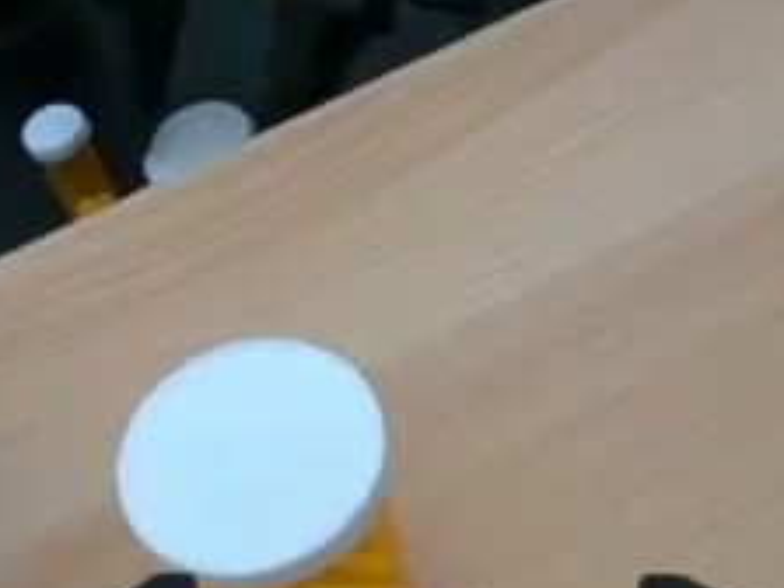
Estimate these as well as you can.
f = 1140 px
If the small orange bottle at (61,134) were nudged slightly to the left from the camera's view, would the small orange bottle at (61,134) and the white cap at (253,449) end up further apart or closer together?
Further apart.

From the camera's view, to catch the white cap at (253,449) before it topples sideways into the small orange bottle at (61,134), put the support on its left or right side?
Left.

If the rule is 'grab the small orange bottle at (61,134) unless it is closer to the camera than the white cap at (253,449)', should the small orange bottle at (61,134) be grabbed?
Yes.

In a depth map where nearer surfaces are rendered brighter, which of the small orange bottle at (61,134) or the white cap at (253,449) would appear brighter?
The white cap.

